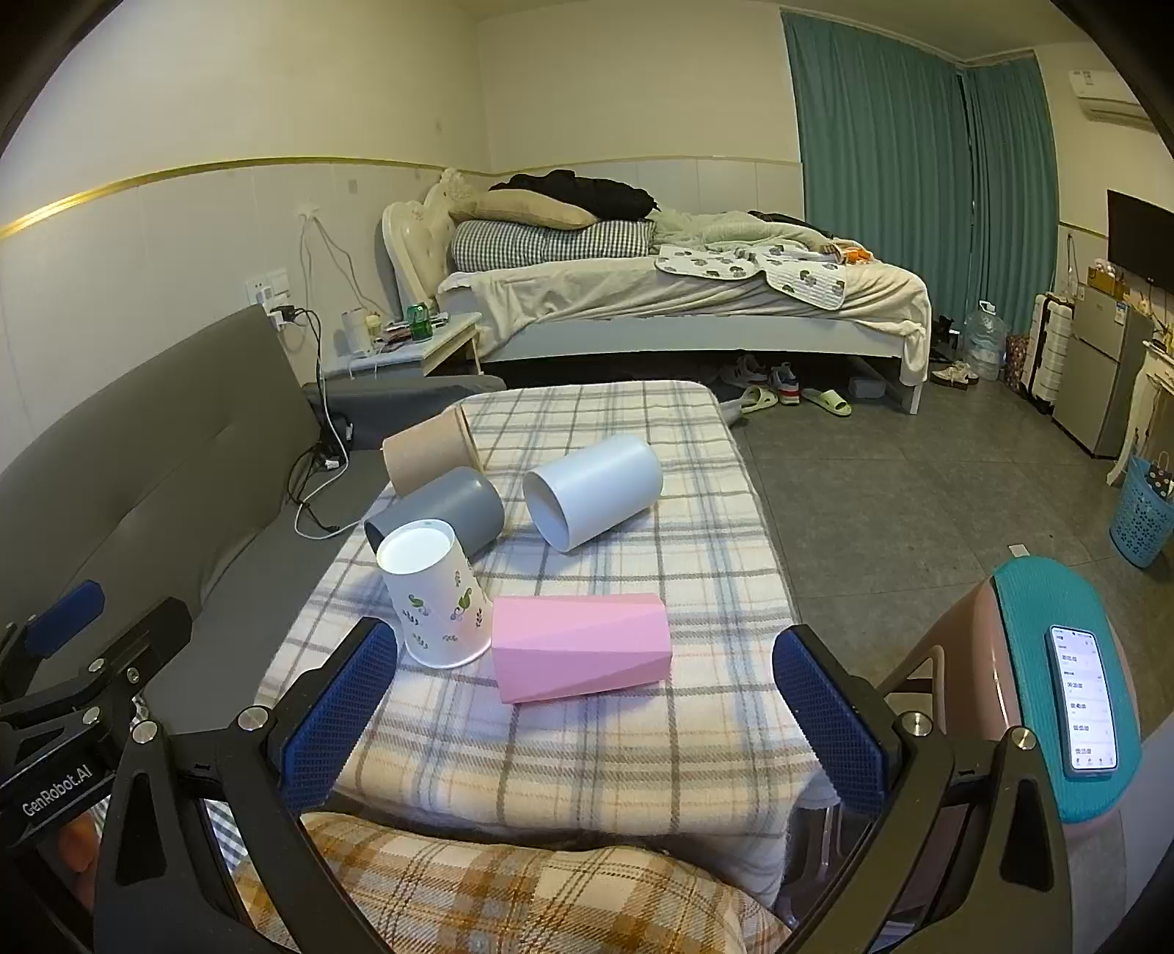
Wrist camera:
**If the pink faceted cup at <580, 646> and the tan cup at <425, 451> were lined up directly in front of the lens without changing how far each is from it, which would be at least partly hidden, the tan cup at <425, 451> or the pink faceted cup at <580, 646>?**
the tan cup

**Suppose a radar at the camera lens pinged once. Would the echo off the tan cup at <425, 451> arrive after the echo off the pink faceted cup at <580, 646>?**
yes

**Compared with the white cup at <591, 488>, does the pink faceted cup at <580, 646> have more room between it and the photo's bottom edge?**
no

